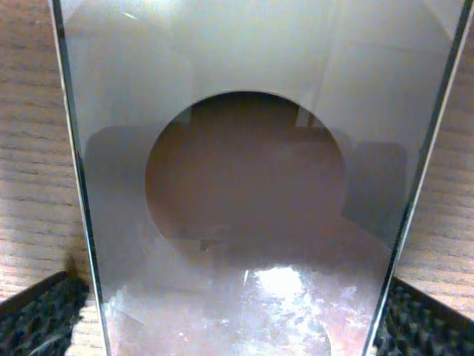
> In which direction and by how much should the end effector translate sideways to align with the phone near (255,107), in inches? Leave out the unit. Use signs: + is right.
0.3
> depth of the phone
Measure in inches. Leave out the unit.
2.7
